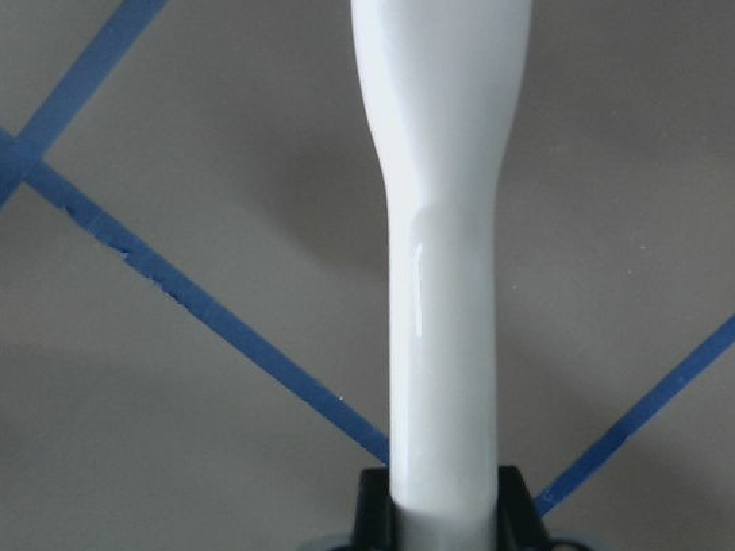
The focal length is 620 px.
Give the 3D distance separating the spot at [134, 509] and the spot at [368, 301].
~13 centimetres.

Find the real distance, not the image one, between the spot at [66, 142] and the spot at [685, 15].
~21 centimetres.

From where this photo was taken, how far away is the spot at [66, 142]?
~21 centimetres.

Between the spot at [643, 274] and the spot at [287, 16], how far is it?
~16 centimetres.

Say whether the spot at [685, 15] is located less than 16 centimetres from the camera that shot this. Reply YES or NO.
NO.

Estimate the distance from the camera to the spot at [239, 412].
~24 centimetres.

Pick the nearer of the spot at [134, 509] and the spot at [287, 16].
The spot at [287, 16].

